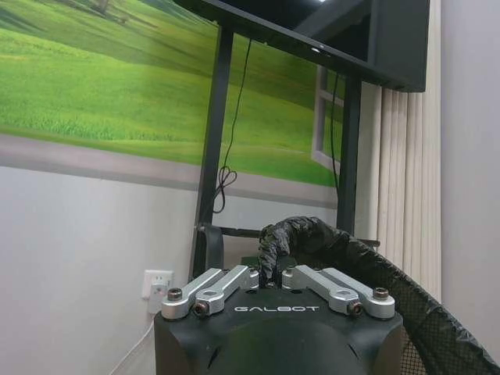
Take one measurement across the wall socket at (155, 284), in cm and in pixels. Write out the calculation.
Real span ≈ 7.8 cm
Edges: (143, 284), (170, 285)
Span in the image = √((170 - 143)² + (285 - 284)²) = 27 px
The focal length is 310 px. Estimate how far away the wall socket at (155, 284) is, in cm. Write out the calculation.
Distance from the camera = focal length × real span / span in the image = 310 × 7.8 / 27 = 89.6 cm
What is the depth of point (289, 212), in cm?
112.7
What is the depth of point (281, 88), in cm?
115.1
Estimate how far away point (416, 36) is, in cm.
111.1
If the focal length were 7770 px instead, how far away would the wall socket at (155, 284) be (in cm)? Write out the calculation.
Distance from the camera = focal length × real span / span in the image = 7770 × 7.8 / 27 = 2244.7 cm
